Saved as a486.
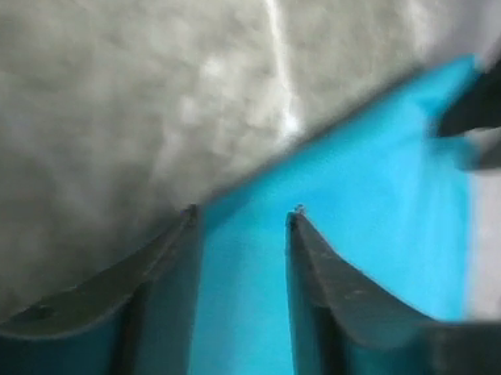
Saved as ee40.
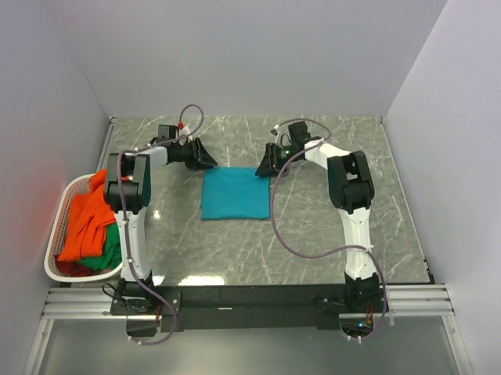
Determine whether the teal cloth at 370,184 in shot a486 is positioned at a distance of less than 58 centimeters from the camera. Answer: Yes.
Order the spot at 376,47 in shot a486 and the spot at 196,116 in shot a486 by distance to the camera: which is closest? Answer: The spot at 196,116 in shot a486.
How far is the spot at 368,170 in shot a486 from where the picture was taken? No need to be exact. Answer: 24 centimeters.
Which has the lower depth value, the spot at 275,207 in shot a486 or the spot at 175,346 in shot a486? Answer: The spot at 175,346 in shot a486.
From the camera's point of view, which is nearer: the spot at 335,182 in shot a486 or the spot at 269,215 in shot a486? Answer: The spot at 269,215 in shot a486.
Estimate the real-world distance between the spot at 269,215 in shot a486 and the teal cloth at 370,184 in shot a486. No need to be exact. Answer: 8 centimeters.
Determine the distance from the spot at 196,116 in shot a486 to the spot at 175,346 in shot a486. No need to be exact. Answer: 7 centimeters.
